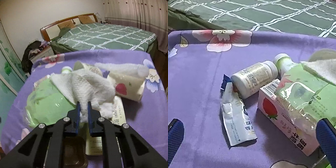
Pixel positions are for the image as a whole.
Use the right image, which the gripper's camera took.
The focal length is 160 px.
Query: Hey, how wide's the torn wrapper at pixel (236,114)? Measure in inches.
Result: Something like 1.5 in.
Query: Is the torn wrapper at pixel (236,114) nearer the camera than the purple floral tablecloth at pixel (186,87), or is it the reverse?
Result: I'd say the torn wrapper.
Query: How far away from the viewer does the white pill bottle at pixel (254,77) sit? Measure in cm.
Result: 27.8 cm.
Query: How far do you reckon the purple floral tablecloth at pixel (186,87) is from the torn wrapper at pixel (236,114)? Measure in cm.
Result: Approximately 12.3 cm.
